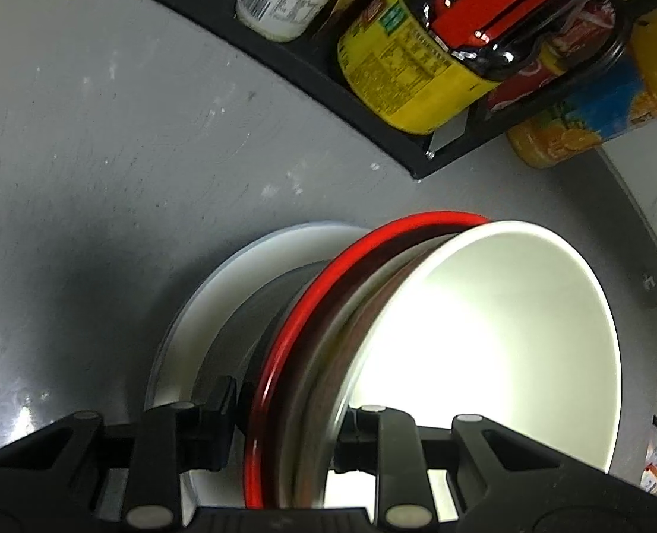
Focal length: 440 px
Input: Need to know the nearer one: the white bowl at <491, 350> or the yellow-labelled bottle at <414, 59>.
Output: white bowl
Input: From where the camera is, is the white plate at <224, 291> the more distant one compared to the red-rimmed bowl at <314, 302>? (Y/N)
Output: Y
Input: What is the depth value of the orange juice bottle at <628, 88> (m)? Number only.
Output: 0.28
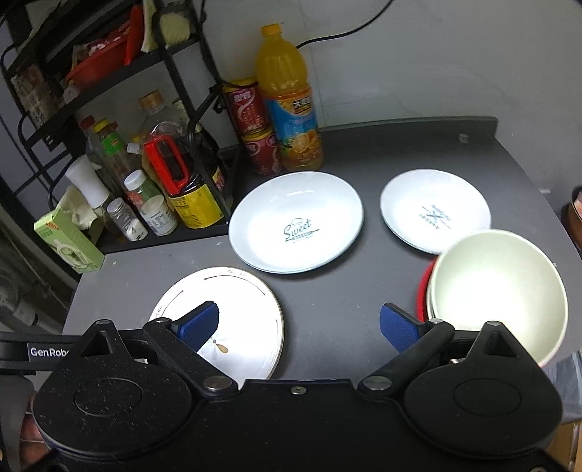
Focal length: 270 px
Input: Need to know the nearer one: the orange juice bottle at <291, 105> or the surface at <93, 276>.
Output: orange juice bottle at <291, 105>
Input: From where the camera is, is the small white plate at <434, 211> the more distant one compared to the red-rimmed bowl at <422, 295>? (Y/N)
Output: Y
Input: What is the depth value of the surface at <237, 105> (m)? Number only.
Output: 0.40
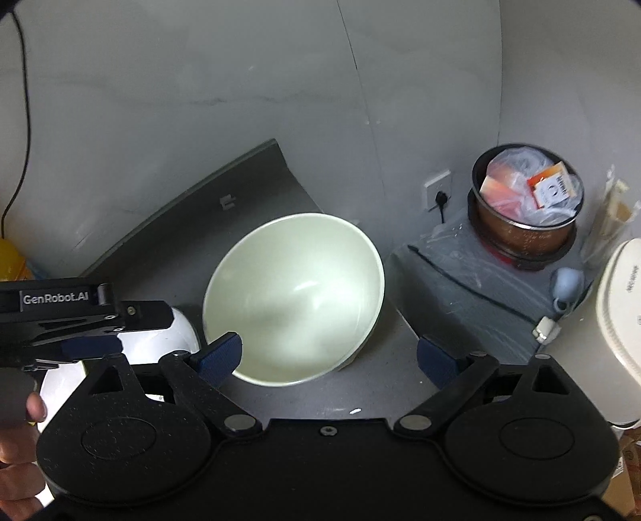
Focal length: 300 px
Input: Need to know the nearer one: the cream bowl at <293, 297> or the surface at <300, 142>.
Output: cream bowl at <293, 297>
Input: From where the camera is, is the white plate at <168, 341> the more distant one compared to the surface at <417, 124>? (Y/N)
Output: N
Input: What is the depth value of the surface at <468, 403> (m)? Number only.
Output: 0.06
